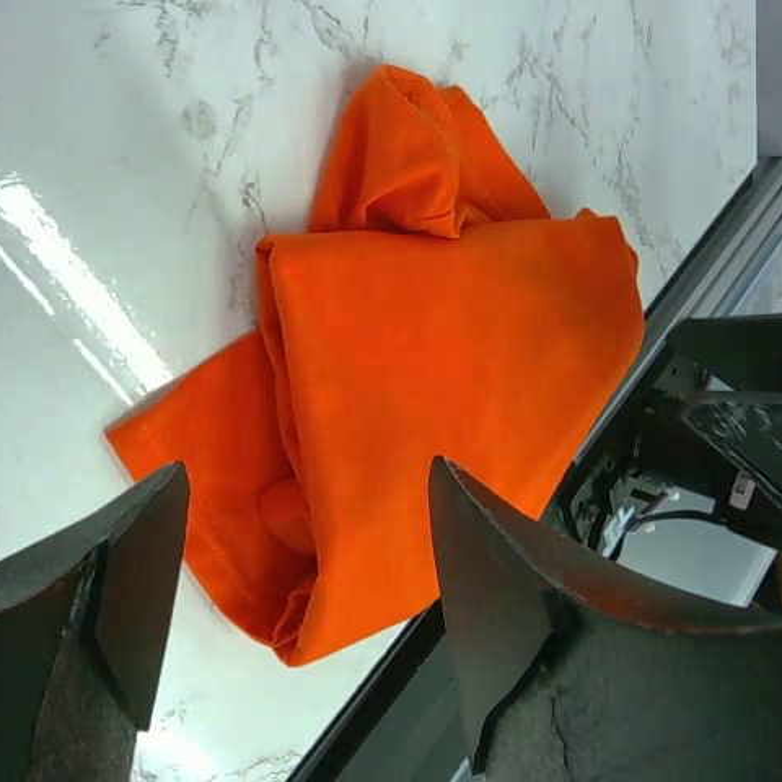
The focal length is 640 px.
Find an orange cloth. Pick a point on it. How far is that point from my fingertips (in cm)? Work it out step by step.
Where the fingertips would meet: pixel (305, 473), depth: about 14.9 cm
Orange cloth: pixel (442, 318), depth: about 25.7 cm
Ahead = object depth - fingertip depth = 25.7 - 14.9 = 10.8 cm
Right of the fingertips: about 5.4 cm
Down from the fingertips: about -4.9 cm
Straight-line distance = sqrt(ahead^2 + right^2 + down^2) = sqrt(10.8^2 + 5.4^2 + (-4.9)^2) = 13.0 cm
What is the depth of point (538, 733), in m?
0.077
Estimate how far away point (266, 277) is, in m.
0.236
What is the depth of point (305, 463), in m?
0.230
